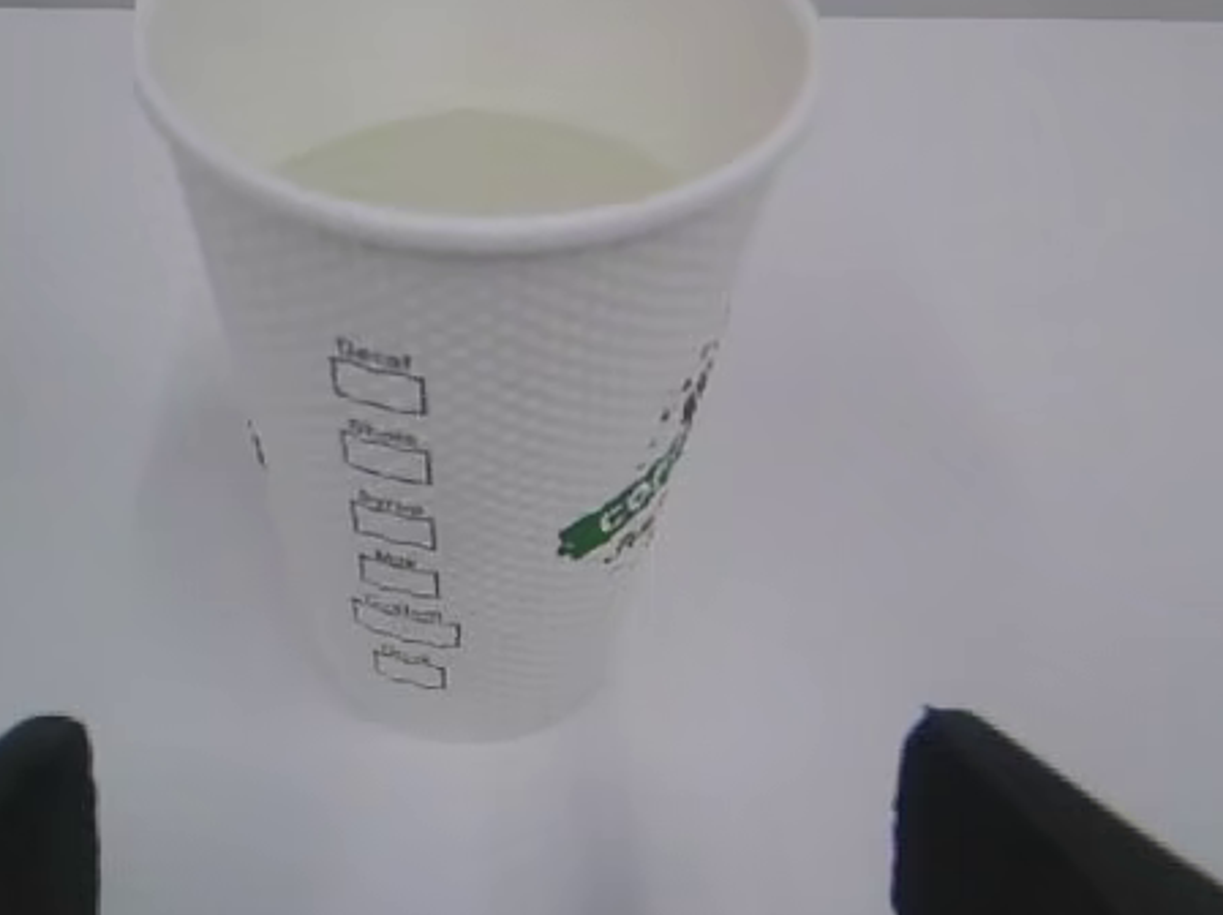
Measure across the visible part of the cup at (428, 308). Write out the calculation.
True size: about 6.8 cm
Endpoints: (237, 368), (762, 205)
Apparent size = sqrt((762 - 237)^2 + (368 - 205)^2) = 550 px
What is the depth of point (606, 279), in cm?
14.1
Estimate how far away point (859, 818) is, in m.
0.21
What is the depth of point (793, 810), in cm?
21.1
